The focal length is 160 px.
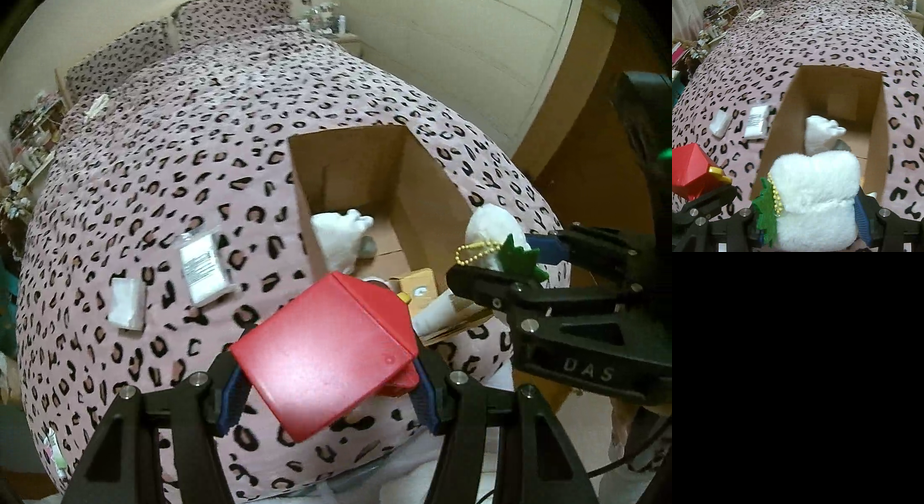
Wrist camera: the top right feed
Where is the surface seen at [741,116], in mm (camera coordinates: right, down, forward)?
(-180, -34, 476)

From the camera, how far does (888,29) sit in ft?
1.912

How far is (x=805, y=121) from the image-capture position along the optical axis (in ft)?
1.061

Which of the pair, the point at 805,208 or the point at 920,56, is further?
the point at 920,56

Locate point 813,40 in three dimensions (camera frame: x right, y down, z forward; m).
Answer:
(0.061, -0.381, 0.621)

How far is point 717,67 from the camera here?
750 millimetres

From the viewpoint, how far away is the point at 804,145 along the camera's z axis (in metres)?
0.327

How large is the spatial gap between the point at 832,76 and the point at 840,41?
422 millimetres

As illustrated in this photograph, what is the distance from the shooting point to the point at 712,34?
154.2 cm

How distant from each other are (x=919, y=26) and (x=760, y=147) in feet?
6.119

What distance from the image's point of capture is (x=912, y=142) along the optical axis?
29.5 cm

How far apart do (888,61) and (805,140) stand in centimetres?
39.3

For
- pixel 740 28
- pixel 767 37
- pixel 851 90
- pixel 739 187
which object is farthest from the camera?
pixel 740 28

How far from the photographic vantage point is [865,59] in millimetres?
462

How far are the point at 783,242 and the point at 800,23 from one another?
98.5cm

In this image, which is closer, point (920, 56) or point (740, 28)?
point (920, 56)

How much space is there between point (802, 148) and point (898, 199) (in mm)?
231

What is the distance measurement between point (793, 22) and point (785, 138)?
0.870 m

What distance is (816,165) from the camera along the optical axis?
0.102 m

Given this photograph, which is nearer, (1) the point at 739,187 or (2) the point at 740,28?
(1) the point at 739,187

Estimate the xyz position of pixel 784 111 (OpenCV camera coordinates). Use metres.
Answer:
(-0.021, -0.022, 0.249)

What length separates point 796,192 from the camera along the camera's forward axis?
9.4cm

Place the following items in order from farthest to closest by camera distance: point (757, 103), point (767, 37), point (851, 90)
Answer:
1. point (767, 37)
2. point (757, 103)
3. point (851, 90)
